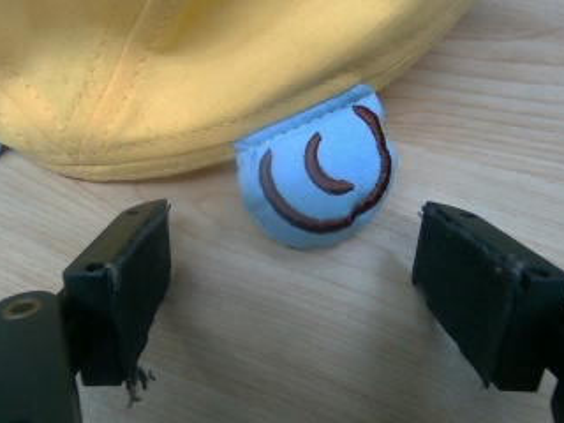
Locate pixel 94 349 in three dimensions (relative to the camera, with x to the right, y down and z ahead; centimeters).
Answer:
(-3.3, 2.4, 6.5)

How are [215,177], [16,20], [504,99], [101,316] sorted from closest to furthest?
[101,316]
[16,20]
[215,177]
[504,99]

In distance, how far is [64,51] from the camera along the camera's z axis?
0.095 meters

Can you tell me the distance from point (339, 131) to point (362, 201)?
19 mm

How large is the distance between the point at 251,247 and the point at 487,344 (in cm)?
6.4

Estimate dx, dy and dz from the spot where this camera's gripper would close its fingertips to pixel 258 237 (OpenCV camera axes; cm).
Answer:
(-0.8, 0.1, 0.3)

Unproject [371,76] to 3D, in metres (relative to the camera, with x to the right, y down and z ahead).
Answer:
(0.024, -0.037, 0.106)

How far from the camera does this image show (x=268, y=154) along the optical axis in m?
0.102

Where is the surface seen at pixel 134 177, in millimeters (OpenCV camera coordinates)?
(-45, -10, 113)

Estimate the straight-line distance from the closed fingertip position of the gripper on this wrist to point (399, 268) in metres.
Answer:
0.035

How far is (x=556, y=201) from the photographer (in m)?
0.128

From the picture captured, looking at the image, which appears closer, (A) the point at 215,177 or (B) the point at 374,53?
(B) the point at 374,53

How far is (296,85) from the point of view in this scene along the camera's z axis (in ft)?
0.323

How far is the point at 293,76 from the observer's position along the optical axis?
9.7 centimetres

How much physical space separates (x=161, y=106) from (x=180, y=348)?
6.5 cm

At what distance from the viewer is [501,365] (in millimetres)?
70

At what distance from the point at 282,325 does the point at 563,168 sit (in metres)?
0.109

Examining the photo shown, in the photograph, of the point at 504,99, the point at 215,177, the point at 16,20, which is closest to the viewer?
the point at 16,20

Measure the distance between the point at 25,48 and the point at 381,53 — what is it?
9.1 cm

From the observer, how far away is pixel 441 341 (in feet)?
0.343

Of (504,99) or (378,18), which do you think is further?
(504,99)

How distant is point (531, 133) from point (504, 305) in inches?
3.89

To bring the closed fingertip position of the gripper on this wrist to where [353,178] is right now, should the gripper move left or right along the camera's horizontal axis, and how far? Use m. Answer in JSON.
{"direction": "right", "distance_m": 0.018}

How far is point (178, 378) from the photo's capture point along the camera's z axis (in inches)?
3.74

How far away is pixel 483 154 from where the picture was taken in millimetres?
135

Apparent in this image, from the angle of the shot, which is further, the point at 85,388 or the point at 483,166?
the point at 483,166

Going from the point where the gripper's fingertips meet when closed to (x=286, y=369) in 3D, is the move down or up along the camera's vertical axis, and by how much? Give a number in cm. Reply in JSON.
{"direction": "down", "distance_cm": 3.4}
